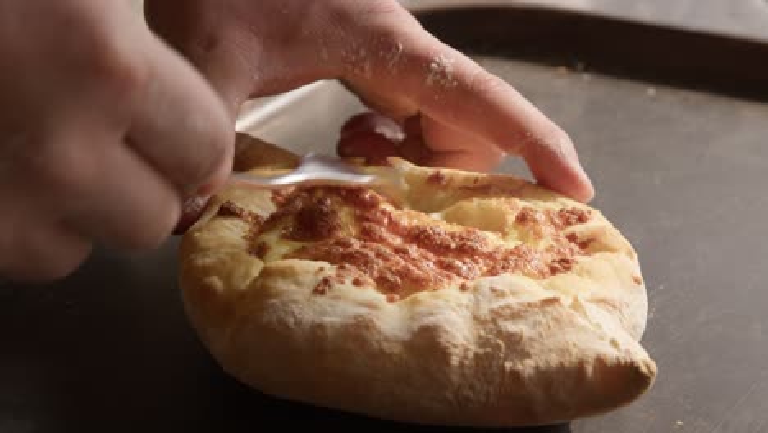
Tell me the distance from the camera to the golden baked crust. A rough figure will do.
Roughly 52 centimeters.
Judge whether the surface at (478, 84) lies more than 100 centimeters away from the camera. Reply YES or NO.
NO.
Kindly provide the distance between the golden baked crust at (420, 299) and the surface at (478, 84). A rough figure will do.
Roughly 12 centimeters.
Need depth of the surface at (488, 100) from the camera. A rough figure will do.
Roughly 59 centimeters.
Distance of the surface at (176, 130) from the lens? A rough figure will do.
Roughly 45 centimeters.
